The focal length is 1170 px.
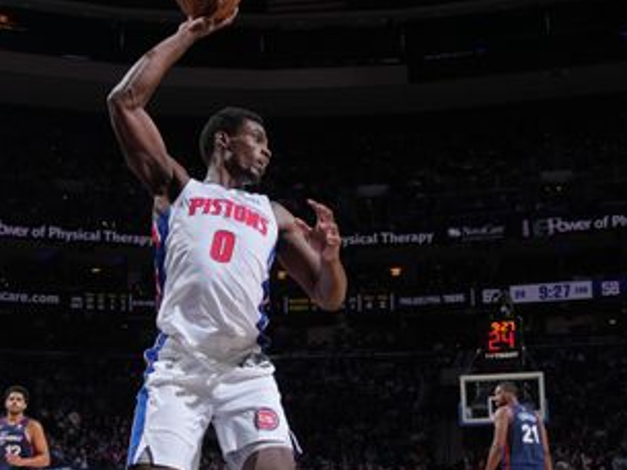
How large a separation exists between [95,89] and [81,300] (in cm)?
616

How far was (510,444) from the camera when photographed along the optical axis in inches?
433

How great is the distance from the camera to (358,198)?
118 feet

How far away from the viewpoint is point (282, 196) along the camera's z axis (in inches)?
1396

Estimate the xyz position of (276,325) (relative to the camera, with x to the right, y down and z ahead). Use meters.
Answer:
(-1.17, 2.83, 36.29)

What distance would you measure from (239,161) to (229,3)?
58 centimetres

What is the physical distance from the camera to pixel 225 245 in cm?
399

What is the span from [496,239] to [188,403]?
3042 cm

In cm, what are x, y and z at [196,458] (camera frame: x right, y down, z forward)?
(-40, 76, 393)

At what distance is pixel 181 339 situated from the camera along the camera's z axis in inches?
154

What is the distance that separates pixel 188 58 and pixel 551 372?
555 inches

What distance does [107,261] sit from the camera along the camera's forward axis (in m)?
35.6

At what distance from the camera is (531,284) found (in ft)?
112

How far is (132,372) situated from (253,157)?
3104 centimetres

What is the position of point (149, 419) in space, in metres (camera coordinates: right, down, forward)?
(-0.55, 0.61, 3.82)

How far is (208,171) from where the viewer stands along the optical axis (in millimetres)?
4223

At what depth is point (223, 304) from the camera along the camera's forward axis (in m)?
3.91
